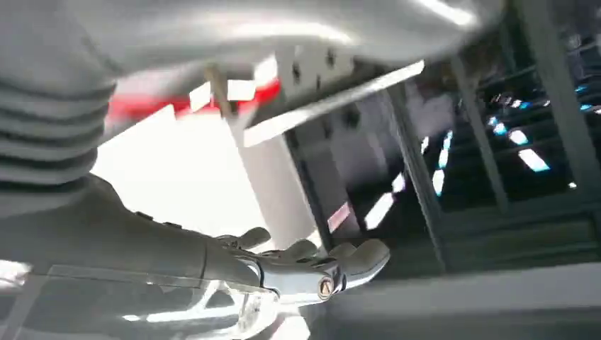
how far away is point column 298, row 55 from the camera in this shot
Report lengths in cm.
Roughly 84.6 cm
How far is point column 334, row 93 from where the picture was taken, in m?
Roughly 0.811 m
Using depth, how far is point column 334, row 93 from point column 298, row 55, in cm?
Roughly 15.3 cm
